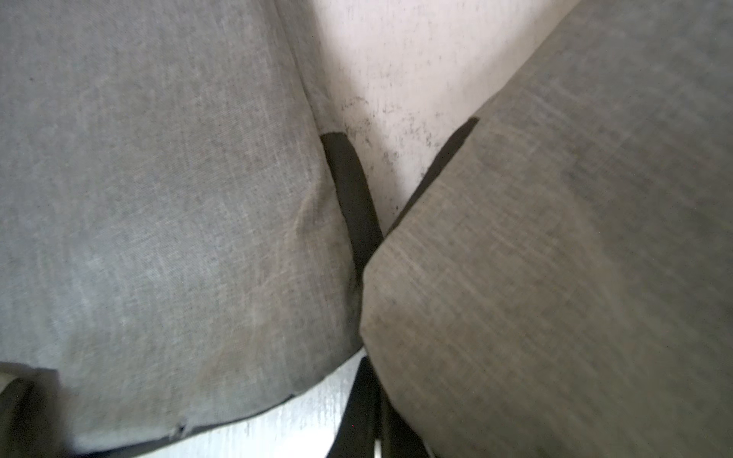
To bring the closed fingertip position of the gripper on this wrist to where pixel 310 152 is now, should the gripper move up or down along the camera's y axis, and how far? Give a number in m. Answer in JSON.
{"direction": "up", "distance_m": 0.080}

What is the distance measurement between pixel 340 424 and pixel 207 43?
0.143 metres

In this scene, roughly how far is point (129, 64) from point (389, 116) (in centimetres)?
11.7

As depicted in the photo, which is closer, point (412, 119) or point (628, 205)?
point (628, 205)

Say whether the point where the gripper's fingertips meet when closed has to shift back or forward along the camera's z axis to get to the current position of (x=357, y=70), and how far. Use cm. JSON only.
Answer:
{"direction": "forward", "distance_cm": 2.8}

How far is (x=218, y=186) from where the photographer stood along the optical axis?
98mm

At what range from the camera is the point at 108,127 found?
10.9 cm

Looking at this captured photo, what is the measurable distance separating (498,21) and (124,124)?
16.7cm

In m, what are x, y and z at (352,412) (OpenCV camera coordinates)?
(-0.004, 0.046, 0.069)

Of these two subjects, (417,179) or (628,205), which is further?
(417,179)

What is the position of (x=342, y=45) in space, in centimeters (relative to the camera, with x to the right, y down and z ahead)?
(-1.2, -8.3, 12.6)

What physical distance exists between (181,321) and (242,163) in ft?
0.194

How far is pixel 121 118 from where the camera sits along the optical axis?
0.109 meters

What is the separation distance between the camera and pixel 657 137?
0.244ft

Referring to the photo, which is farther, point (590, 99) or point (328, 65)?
point (328, 65)

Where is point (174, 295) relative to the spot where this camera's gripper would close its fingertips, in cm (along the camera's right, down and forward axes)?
(-7.2, -2.7, 0.0)

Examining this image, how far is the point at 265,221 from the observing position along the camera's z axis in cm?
9.6

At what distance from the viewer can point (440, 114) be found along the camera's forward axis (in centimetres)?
11.5

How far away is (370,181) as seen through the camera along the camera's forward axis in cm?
11.4

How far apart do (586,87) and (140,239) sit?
163mm

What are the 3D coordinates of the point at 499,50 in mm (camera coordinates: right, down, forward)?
(58, -73, 113)

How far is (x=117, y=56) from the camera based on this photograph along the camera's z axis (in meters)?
0.114

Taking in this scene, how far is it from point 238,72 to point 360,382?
0.123 metres

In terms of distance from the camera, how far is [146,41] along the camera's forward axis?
0.112m

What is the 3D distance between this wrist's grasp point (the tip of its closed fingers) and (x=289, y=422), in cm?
4.5
